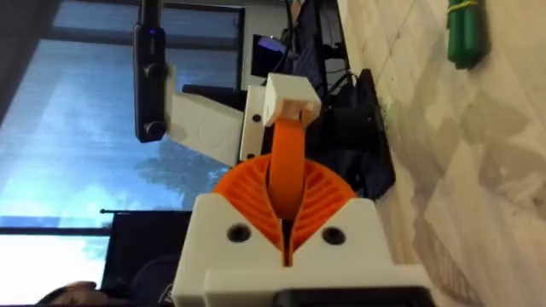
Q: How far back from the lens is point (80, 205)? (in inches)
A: Close to 50.6 inches.
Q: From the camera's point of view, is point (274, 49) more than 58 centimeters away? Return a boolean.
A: True
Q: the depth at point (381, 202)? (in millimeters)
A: About 425 millimeters from the camera.
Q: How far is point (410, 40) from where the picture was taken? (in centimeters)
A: I'd say 36.6 centimeters.
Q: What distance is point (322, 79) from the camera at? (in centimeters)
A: The depth is 68.1 centimeters.
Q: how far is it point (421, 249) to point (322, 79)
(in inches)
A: Looks like 17.3 inches.
